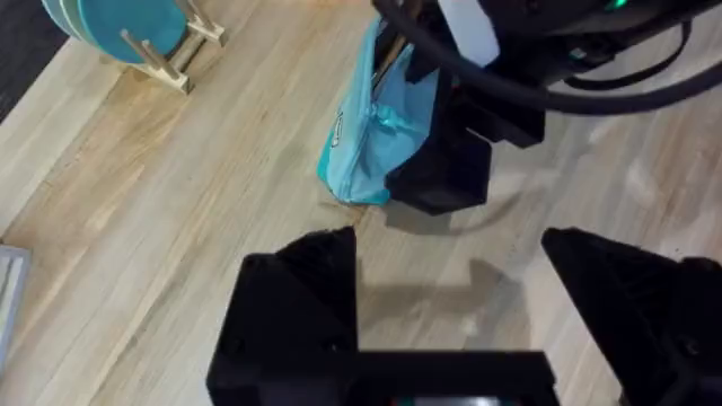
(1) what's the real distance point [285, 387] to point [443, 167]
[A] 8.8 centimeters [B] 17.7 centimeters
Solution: B
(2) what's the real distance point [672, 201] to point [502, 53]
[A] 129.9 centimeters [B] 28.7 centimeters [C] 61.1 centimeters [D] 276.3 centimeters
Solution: B
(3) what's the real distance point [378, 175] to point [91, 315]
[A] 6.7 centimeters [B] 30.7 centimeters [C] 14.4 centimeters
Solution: B
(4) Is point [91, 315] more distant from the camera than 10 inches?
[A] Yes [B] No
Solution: A
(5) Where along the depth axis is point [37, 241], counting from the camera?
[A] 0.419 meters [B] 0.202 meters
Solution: A
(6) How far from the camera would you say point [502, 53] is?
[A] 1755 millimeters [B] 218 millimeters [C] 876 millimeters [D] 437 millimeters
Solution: B
